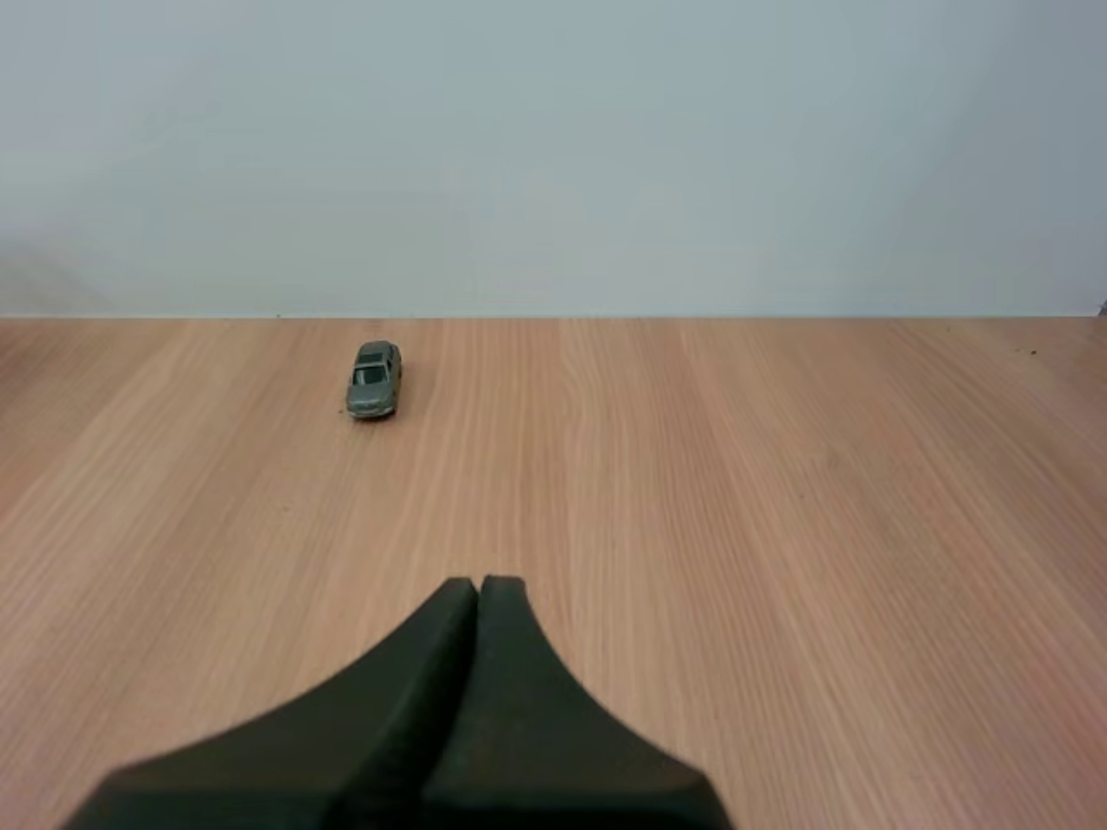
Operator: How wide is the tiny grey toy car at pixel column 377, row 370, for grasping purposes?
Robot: Probably around 2.7 cm.
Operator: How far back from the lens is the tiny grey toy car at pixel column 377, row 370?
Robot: Approximately 38.5 cm.
